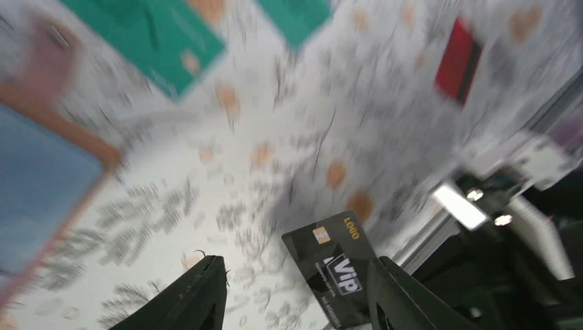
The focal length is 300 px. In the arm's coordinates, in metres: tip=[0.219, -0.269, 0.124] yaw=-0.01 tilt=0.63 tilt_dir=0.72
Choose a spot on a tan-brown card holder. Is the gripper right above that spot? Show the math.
Tan-brown card holder: pixel (64, 126)
Spot straight below the gripper: (214, 210)
Error right in the picture ≈ -0.081 m
Error up in the picture ≈ 0.055 m
Picture right, in the arm's axes = (cos(yaw), sin(yaw)) = (cos(-0.01), sin(-0.01)) = (1.000, -0.010)
Picture up, in the arm's axes = (-sin(yaw), cos(yaw)) = (0.010, 1.000)
Move = error right · picture right + error up · picture up = -0.081 · (1.000, -0.010) + 0.055 · (0.010, 1.000) = (-0.080, 0.056) m
Goal = tip + move = (0.219, -0.269) + (-0.080, 0.056) = (0.139, -0.213) m
Length of the move = √((-0.080)² + 0.056²) = 0.098 m
Lined up (within 0.02 m)? 0.098 ≥ 0.02, so no
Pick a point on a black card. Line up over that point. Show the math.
Black card: pixel (335, 260)
Spot straight below the gripper: (214, 210)
Error right in the picture ≈ 0.069 m
Error up in the picture ≈ -0.033 m
Picture right, in the arm's axes = (cos(yaw), sin(yaw)) = (cos(-0.01), sin(-0.01)) = (1.000, -0.010)
Picture up, in the arm's axes = (-sin(yaw), cos(yaw)) = (0.010, 1.000)
Move = error right · picture right + error up · picture up = 0.069 · (1.000, -0.010) + (-0.033) · (0.010, 1.000) = (0.069, -0.034) m
Goal = tip + move = (0.219, -0.269) + (0.069, -0.034) = (0.288, -0.303) m
Length of the move = √(0.069² + (-0.034)²) = 0.077 m
Lined up before the move (within 0.02 m)? 0.077 ≥ 0.02, so no
